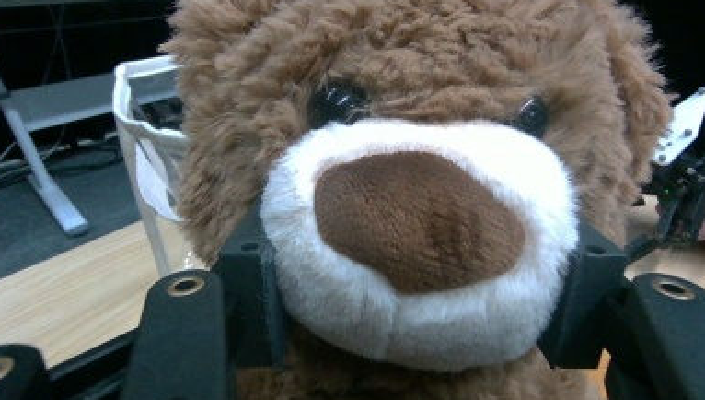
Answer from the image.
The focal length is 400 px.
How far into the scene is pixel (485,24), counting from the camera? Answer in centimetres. 8.6 cm.
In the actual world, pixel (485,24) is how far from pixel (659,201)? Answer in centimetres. 44.4 cm.
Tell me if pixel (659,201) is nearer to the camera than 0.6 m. Yes.
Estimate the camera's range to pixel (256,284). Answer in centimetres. 7.5 cm.
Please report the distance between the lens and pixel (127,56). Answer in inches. 68.4 in.
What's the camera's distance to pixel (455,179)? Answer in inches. 2.9 in.
